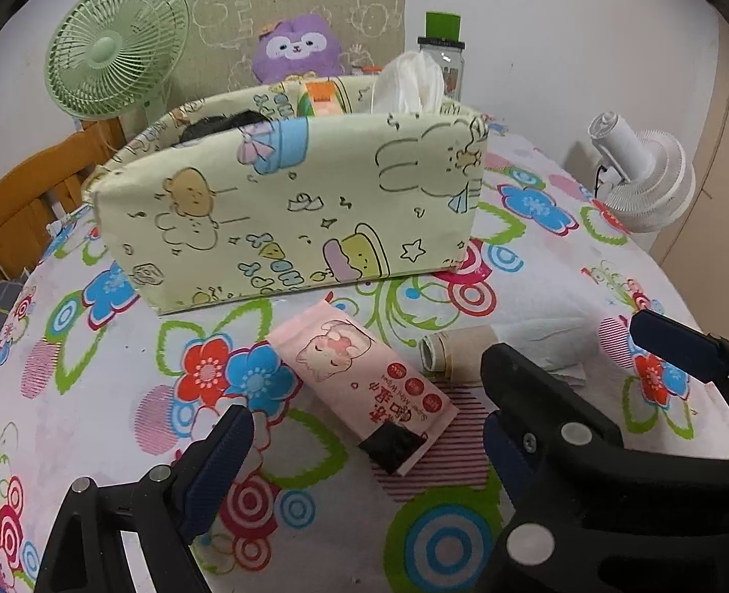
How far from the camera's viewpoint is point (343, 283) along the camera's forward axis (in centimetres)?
18.5

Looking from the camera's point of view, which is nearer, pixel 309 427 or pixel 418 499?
pixel 418 499

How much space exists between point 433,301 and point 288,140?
11.5cm

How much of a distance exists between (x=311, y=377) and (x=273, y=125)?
10.6 centimetres

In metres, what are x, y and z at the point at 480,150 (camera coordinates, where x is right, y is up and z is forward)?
(0.053, 0.068, 0.128)

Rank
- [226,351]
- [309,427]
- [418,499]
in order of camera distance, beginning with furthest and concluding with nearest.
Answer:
1. [226,351]
2. [309,427]
3. [418,499]

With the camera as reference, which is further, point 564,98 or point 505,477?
point 564,98

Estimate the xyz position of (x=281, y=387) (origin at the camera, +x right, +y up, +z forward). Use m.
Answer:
(-0.039, -0.042, 0.140)

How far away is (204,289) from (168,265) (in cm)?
2.6

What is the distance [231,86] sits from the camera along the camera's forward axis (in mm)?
445

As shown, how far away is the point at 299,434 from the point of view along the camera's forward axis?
125mm

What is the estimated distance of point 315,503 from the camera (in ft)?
0.343

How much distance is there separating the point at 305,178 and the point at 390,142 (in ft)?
0.124

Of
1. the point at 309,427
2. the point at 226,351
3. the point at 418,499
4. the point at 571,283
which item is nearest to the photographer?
the point at 418,499

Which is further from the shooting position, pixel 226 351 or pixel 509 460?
pixel 226 351

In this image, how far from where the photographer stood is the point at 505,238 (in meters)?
0.218

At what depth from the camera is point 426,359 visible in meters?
0.146

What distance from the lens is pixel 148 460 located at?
0.110 meters

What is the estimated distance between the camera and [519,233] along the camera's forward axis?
0.223 meters

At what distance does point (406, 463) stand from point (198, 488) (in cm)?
7.8

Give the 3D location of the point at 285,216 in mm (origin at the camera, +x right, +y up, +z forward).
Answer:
(-35, 36, 134)

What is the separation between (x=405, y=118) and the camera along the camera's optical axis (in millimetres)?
113

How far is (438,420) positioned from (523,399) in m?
0.059
